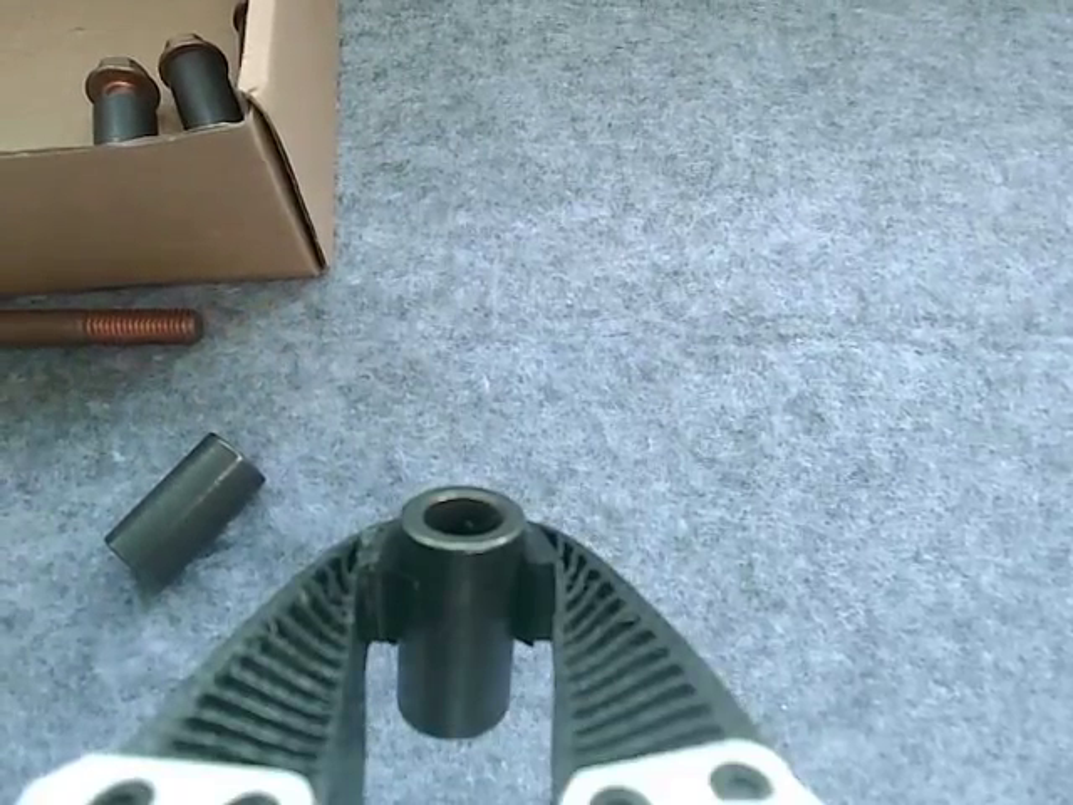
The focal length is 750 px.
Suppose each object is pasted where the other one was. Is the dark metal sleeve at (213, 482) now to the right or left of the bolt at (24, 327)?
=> Left.
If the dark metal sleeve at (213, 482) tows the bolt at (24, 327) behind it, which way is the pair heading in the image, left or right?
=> Right.
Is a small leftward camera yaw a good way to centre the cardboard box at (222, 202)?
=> Yes.
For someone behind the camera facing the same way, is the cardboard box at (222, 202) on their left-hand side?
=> Yes.
